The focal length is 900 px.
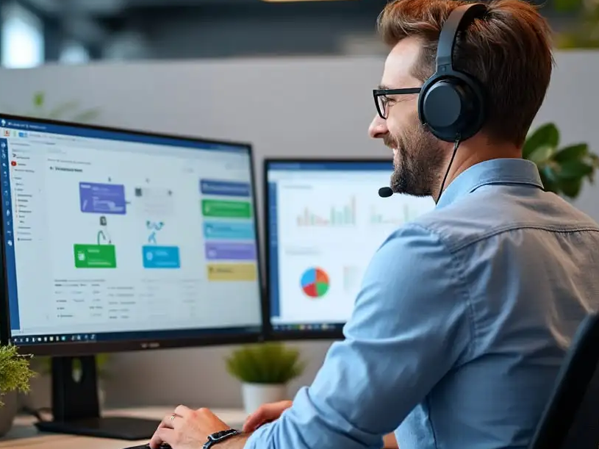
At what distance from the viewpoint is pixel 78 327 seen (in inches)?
58.0

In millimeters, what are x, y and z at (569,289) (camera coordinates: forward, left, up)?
(1013, -302, -73)

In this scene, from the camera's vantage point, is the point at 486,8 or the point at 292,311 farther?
the point at 292,311

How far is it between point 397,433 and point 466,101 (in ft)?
1.34

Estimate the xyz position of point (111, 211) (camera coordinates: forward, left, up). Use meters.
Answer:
(1.56, 0.33, 0.02)

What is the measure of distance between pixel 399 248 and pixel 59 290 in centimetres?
70

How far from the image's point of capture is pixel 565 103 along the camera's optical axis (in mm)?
2009

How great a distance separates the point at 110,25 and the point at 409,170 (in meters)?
8.11

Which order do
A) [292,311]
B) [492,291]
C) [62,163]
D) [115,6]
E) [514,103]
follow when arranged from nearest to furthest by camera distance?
[492,291], [514,103], [62,163], [292,311], [115,6]

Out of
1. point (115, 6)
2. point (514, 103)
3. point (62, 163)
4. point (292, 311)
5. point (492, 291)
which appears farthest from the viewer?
point (115, 6)

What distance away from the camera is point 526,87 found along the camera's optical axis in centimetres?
113

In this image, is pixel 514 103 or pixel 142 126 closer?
pixel 514 103

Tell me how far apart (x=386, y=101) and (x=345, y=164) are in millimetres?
606

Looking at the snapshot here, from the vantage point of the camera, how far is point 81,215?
59.3 inches

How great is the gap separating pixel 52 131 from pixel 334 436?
2.60 ft

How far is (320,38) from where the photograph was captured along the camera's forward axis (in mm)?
8443

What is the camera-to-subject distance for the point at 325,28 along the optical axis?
27.7 feet

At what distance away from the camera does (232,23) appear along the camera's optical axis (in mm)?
8600

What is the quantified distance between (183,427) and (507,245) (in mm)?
510

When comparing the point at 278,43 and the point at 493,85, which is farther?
the point at 278,43

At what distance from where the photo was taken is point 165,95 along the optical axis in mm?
2063

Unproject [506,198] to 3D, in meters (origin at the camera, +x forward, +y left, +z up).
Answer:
(1.07, -0.24, 0.03)

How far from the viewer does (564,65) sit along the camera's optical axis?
2010mm
